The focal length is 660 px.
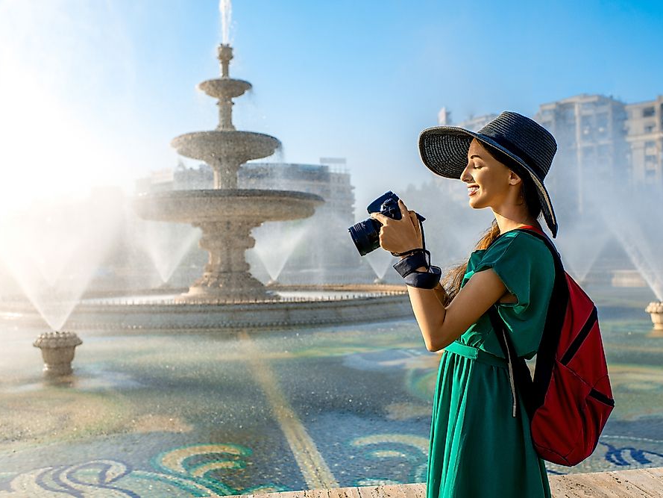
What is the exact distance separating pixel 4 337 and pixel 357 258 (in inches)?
1570

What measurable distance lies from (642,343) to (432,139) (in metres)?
8.59

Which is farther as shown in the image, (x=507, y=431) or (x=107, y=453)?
(x=107, y=453)

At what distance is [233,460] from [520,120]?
10.3 feet

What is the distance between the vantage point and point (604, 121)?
73.2 m

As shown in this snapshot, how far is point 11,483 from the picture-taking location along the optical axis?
3925 mm

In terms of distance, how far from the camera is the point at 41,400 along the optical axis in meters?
6.25

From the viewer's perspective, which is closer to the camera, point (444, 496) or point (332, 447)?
point (444, 496)

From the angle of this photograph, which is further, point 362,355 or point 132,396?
point 362,355

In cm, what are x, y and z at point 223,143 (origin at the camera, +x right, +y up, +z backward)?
(-250, 243, -1529)

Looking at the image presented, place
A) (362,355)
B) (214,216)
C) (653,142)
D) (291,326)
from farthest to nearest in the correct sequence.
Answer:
1. (653,142)
2. (214,216)
3. (291,326)
4. (362,355)

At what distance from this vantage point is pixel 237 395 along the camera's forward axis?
20.5 ft

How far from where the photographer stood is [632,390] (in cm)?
627

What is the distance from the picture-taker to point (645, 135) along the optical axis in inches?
2774

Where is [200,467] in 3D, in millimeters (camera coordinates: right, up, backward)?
(-823, -1371, -4146)

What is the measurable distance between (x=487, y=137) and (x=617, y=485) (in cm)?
212

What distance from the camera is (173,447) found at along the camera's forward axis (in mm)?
4589

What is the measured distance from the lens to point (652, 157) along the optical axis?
2744 inches

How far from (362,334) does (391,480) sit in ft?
22.6

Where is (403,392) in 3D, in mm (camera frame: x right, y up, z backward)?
(693, -1372, -6292)

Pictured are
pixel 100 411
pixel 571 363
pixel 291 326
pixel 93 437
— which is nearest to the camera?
pixel 571 363

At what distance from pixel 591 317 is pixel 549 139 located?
0.54 metres

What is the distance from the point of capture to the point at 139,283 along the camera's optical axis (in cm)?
3288
